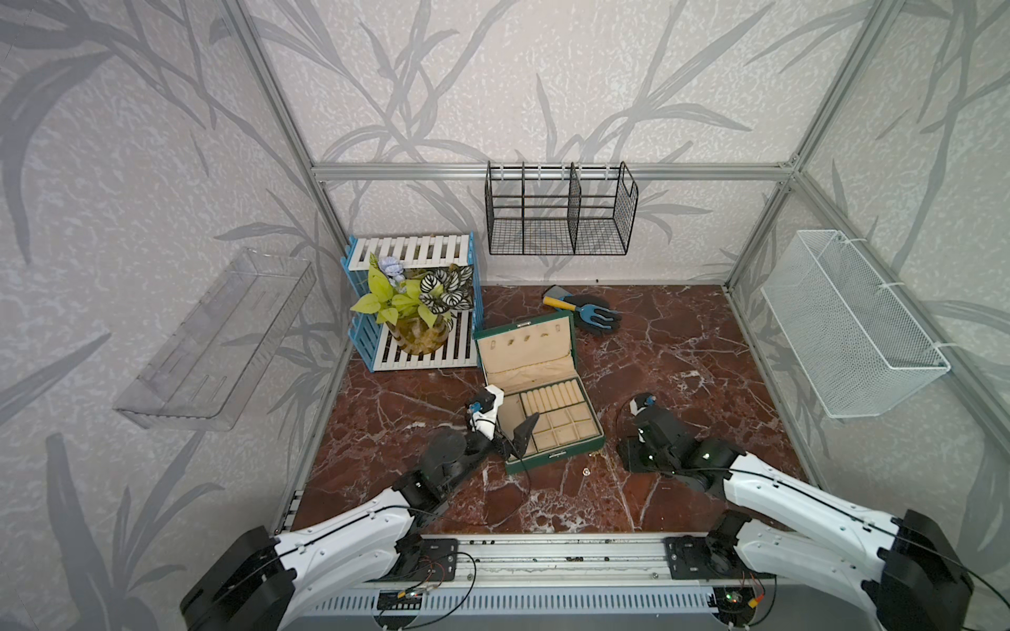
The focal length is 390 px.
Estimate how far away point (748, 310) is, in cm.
120.4
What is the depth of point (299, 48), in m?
0.77
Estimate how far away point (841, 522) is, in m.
0.46
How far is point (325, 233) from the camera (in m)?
1.06
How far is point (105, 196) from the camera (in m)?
0.52
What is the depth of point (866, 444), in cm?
78.8
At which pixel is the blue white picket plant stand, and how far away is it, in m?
(415, 302), 0.851 m
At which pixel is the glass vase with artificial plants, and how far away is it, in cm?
(416, 306), 85.0 cm
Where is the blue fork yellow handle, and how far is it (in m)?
(588, 313), 1.128 m
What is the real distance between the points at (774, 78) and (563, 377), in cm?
80.2
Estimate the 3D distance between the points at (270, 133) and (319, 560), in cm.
84.4
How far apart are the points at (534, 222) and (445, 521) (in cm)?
78.9
